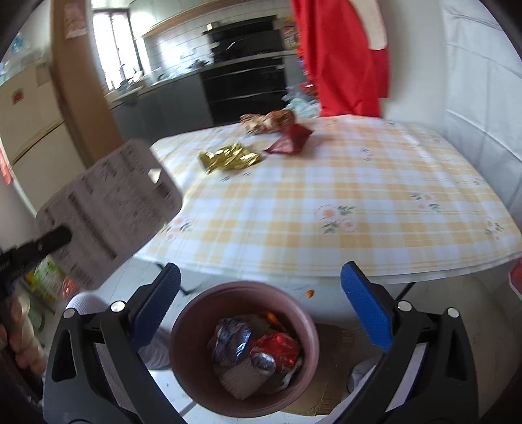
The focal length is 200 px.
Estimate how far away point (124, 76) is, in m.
1.530
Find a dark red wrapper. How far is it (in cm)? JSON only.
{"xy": [292, 142], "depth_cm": 44.2}
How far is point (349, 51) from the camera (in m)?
0.440
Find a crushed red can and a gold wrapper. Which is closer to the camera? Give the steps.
Crushed red can: at (278, 345), depth ≈ 33.2 cm
Gold wrapper: at (231, 158), depth ≈ 47.1 cm
Depths: 33.2 < 47.1
Answer: crushed red can
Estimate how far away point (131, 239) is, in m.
0.179
